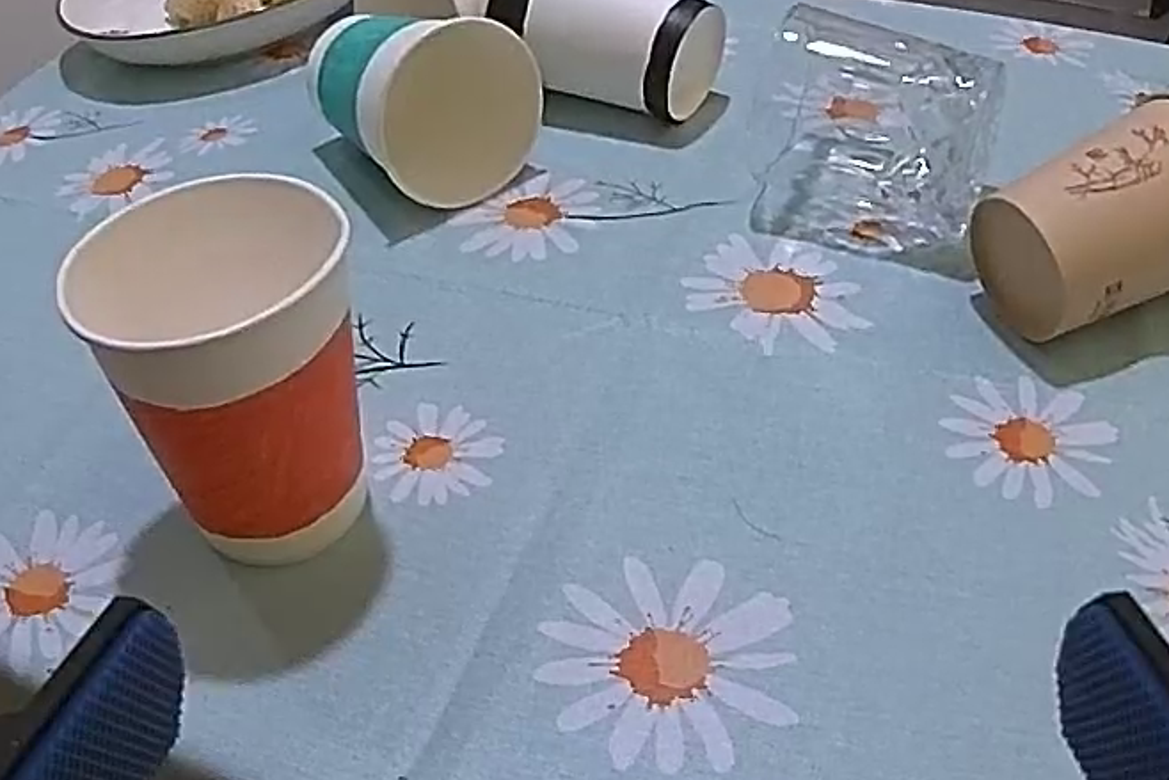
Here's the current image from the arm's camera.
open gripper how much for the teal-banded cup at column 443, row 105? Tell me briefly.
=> Looks like 9.1cm.
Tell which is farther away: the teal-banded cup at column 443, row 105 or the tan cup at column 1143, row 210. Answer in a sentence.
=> The teal-banded cup is further away.
